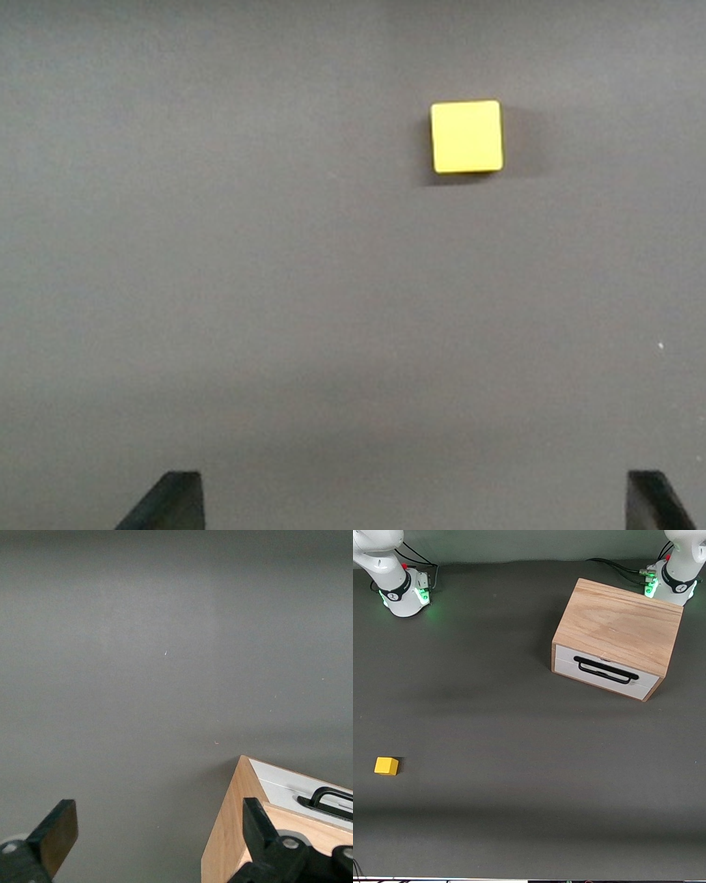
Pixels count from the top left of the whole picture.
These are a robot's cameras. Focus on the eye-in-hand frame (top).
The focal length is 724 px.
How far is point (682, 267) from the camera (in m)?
0.581
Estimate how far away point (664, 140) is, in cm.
56.9
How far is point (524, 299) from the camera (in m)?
0.592
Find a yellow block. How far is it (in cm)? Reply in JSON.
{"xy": [468, 134], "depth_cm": 52.7}
